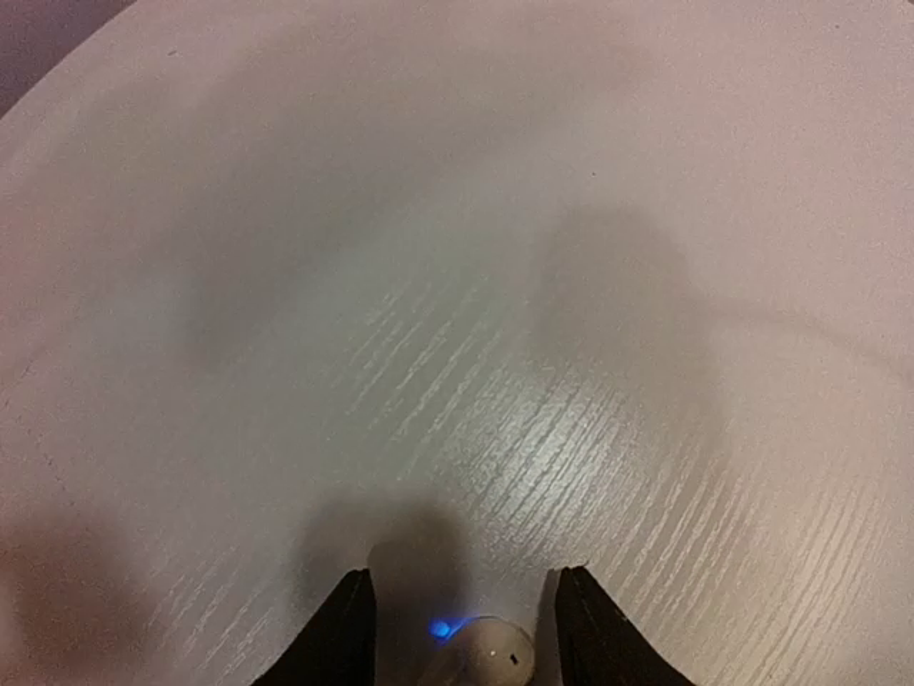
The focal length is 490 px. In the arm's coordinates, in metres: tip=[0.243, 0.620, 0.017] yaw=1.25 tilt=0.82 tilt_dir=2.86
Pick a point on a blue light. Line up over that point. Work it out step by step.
Blue light: at (440, 629)
Spot straight below the gripper: (466, 590)
Offset right in the picture ≈ -0.005 m
Offset up in the picture ≈ -0.009 m
Picture right, in the arm's axes = (cos(yaw), sin(yaw)) = (cos(1.25), sin(1.25)) = (0.315, 0.949)
Picture up, in the arm's axes = (-sin(yaw), cos(yaw)) = (-0.949, 0.315)
Move = offset right × picture right + offset up × picture up = -0.005 × (0.315, 0.949) + (-0.009) × (-0.949, 0.315) = (0.007, -0.008) m
Target = tip + move = (0.243, 0.620) + (0.007, -0.008) = (0.250, 0.612) m
Distance to move = √(0.007² + (-0.008)²) = 0.011 m
Lined up already (within 0.02 m)? 0.011 < 0.02, so yes
